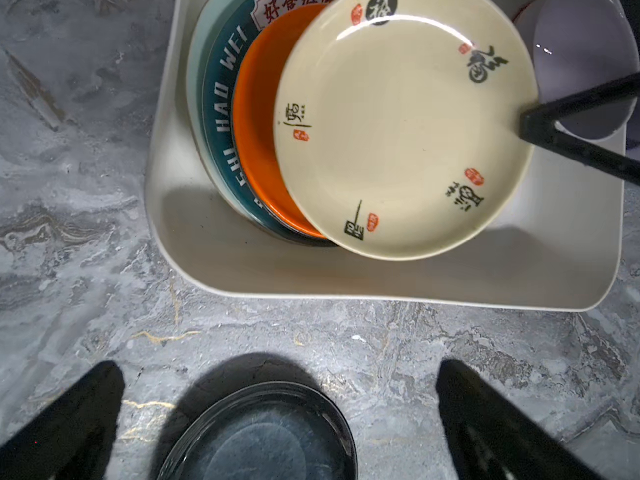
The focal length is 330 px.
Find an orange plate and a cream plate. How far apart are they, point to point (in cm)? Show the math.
Orange plate: at (261, 68), depth ≈ 21.0 cm
Cream plate: at (406, 91), depth ≈ 20.4 cm
Gap in the image plane ≈ 9.0 cm
Depth gap = 21.0 − 20.4 = 0.6 cm
Total distance = √(gap in the image plane² + depth gap²) = √(9.0² + 0.6²) = 9.0 cm
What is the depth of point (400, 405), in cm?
28.9
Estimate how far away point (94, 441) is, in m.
0.08
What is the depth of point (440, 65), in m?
0.20
